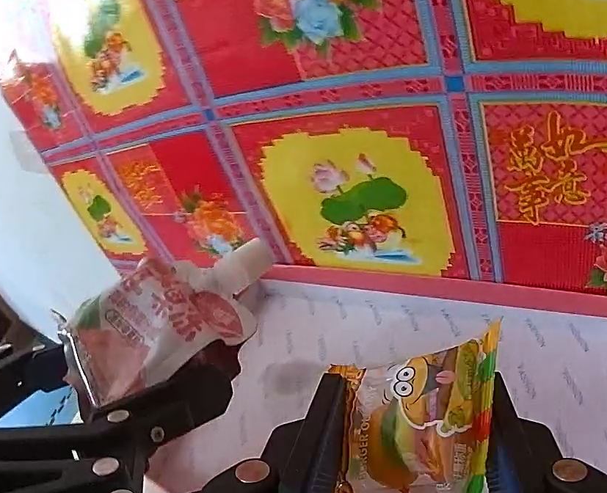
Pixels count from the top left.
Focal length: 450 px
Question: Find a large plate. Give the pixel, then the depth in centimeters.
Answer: I can't see the large plate here.

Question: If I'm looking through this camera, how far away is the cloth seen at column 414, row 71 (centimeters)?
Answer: approx. 17.8cm

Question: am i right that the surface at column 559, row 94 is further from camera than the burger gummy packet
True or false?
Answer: true

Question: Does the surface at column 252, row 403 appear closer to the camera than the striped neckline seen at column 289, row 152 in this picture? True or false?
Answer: This photo doesn't show any striped neckline.

